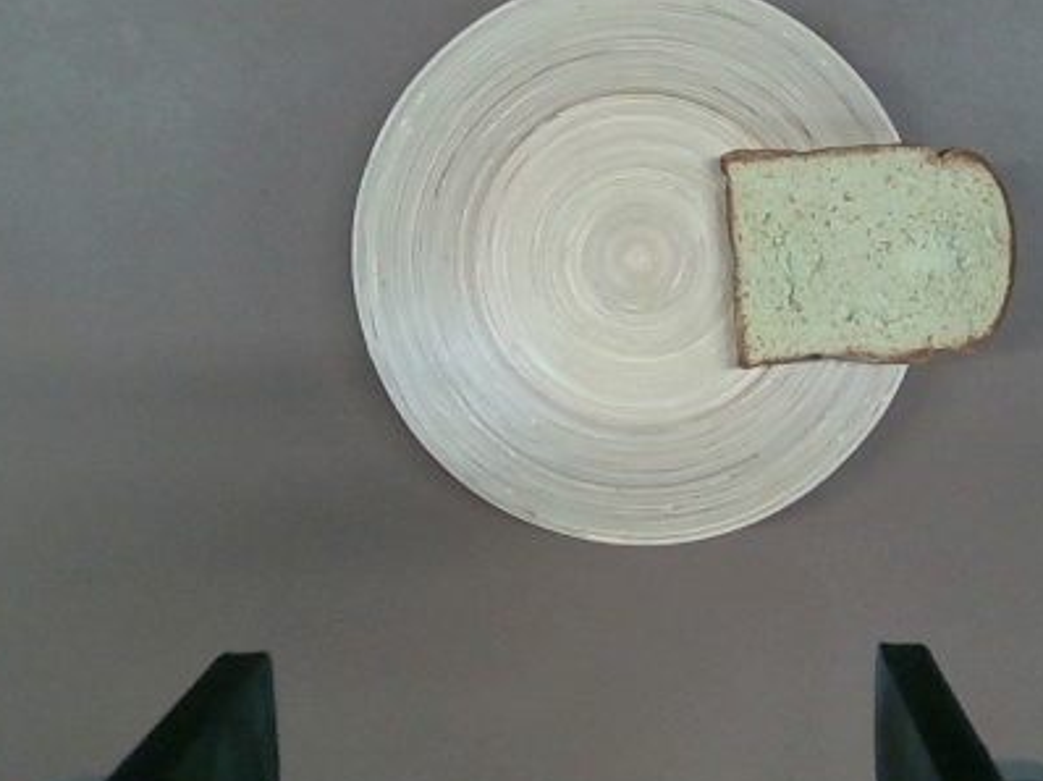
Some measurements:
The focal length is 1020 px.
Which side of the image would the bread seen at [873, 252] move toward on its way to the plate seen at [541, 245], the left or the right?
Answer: left
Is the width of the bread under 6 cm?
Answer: No.
